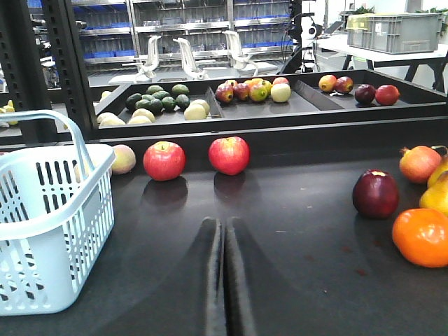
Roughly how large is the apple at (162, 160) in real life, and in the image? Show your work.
Real span ≈ 9.6 cm
Edge pixels: (144, 164), (185, 156)
Span in pixels = √((185 − 144)² + (164 − 156)²) = 42 px
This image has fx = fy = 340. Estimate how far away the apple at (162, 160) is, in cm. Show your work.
Distance = focal length × real span ÷ span in pixels = 340 × 9.6 ÷ 42 = 77.7 cm
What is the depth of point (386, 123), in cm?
90.9
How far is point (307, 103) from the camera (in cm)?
139.8
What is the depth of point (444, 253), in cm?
46.8
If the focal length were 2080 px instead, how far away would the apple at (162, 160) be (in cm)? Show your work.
Distance = focal length × real span ÷ span in pixels = 2080 × 9.6 ÷ 42 = 475.4 cm
